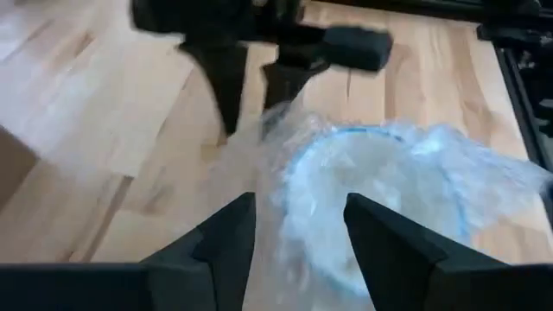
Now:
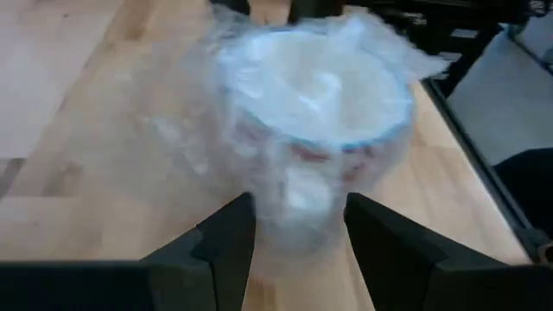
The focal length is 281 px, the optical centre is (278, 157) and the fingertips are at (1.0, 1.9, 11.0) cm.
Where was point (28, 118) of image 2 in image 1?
[138, 139]
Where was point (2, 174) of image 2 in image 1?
[118, 189]
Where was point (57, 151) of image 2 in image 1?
[158, 172]
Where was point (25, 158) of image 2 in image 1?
[135, 177]
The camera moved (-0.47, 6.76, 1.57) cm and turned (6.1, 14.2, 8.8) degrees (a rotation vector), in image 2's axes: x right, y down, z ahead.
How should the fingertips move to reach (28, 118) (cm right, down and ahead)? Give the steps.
In image 1: (138, 139)
Lens distortion: small
With the camera's turn undone = (138, 139) rotated by (-6.1, -14.2, -8.8) degrees = (37, 200)
Parallax in y = 200 − 118 = 82 px
Pixels from centre = 200 − 157 = 43 px
Depth = (focal length × move down − pixels from centre × move ahead) / parallax = (281 × 6.76 − 43 × 1.57) / 82 = (1899.56 − 67.51) / 82 = 1832.05 / 82 = 22.3 cm
Right of the camera ≈ -20.2 cm
Down from the camera ≈ -3.1 cm
From the fingertips = (right, down, depth) − fingertips = (-20.2, -3.1, 22.3) − (1.0, 1.9, 11.0) = (-21.2, -5.0, 11.3) cm
Would the fingertips close on that exact spot? no
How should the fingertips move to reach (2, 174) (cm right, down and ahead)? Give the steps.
In image 1: (118, 189)
Lens distortion: small
With the camera's turn undone = (118, 189) rotated by (-6.1, -14.2, -8.8) degrees = (14, 266)
Parallax in y = 266 − 174 = 92 px
Pixels from centre = 266 − 157 = 109 px
Depth = (focal length × move down − pixels from centre × move ahead) / parallax = (281 × 6.76 − 109 × 1.57) / 92 = (1899.56 − 171.13) / 92 = 1728.43 / 92 = 18.8 cm
Right of the camera ≈ -18.8 cm
Down from the camera ≈ 1.2 cm
From the fingertips = (right, down, depth) − fingertips = (-18.8, 1.2, 18.8) − (1.0, 1.9, 11.0) = (-19.8, -0.7, 7.8) cm
Would the fingertips close on that exact spot? no
